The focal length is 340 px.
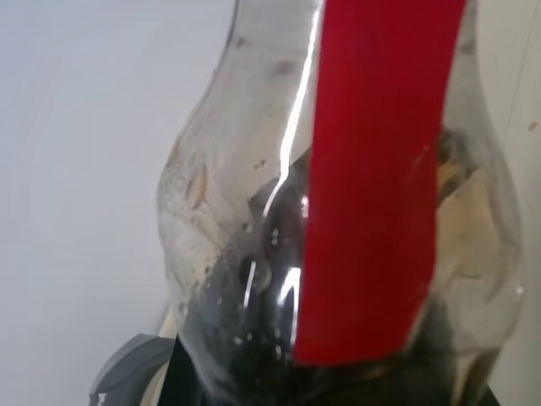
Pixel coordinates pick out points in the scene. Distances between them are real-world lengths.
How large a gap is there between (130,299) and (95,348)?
0.075 meters

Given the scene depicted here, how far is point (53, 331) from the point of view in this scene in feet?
1.380

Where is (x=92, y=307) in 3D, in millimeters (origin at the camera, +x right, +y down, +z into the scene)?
(-239, 140, 448)

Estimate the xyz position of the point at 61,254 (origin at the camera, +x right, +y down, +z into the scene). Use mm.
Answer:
(-272, 65, 432)

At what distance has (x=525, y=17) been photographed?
26.9cm

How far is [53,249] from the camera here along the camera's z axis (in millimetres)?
428

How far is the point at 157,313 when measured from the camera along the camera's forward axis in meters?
0.499

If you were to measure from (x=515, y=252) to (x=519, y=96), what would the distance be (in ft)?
0.527

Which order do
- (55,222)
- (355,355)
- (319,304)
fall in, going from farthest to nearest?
(55,222) → (319,304) → (355,355)

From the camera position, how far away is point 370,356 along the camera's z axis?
3.20 inches

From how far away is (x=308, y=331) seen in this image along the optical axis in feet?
0.368

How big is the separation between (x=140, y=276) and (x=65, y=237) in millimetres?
112

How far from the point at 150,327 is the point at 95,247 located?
0.143 meters

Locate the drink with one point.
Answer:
(270, 339)

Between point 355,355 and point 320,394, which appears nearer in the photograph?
point 320,394

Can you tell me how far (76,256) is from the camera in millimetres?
442

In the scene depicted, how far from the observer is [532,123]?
244 millimetres

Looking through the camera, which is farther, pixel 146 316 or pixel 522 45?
pixel 146 316
